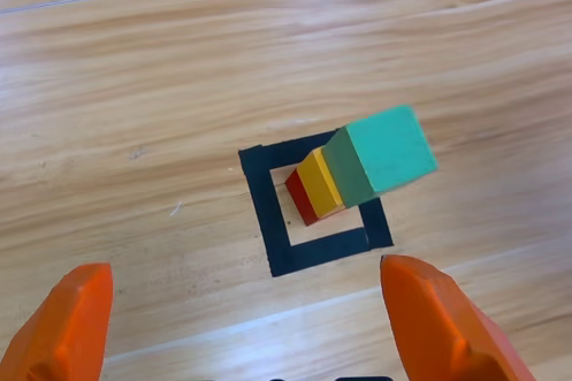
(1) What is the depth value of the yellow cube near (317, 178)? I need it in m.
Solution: 0.29
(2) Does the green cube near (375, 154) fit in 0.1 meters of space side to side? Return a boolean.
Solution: True
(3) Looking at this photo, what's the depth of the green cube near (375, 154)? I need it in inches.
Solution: 9
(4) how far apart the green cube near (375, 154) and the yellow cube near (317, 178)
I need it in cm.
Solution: 5
